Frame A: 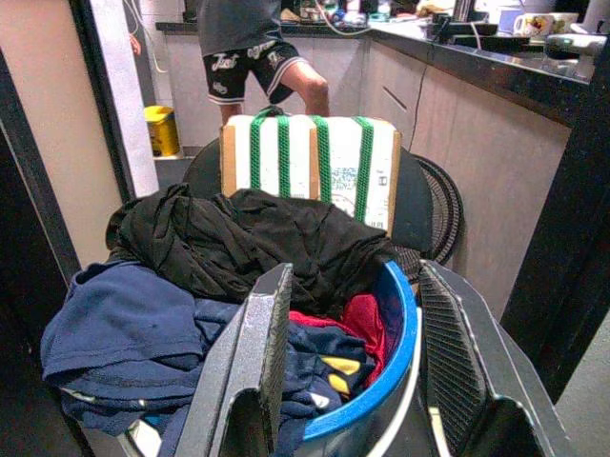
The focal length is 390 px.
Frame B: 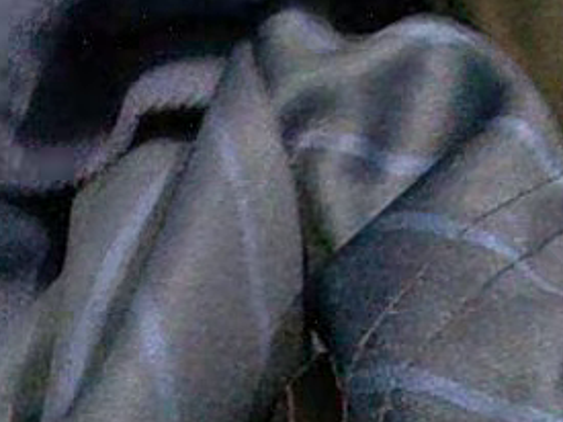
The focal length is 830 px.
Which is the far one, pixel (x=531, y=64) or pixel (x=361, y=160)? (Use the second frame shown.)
pixel (x=531, y=64)
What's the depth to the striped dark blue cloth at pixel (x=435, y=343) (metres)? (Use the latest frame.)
~0.078 m
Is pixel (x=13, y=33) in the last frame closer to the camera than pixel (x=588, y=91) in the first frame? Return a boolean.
true
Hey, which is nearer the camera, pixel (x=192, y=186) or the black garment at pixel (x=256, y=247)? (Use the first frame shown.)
the black garment at pixel (x=256, y=247)
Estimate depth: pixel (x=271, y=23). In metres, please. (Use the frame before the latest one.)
~1.330 m
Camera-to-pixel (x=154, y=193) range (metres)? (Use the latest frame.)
~0.101 m
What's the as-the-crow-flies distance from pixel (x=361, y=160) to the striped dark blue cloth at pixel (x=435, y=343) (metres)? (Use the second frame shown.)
~0.029 m
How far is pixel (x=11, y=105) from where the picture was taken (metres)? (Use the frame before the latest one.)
~0.796 m
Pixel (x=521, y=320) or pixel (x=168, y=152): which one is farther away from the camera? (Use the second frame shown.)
pixel (x=168, y=152)
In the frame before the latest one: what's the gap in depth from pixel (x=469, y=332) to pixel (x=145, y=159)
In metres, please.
~1.199 m
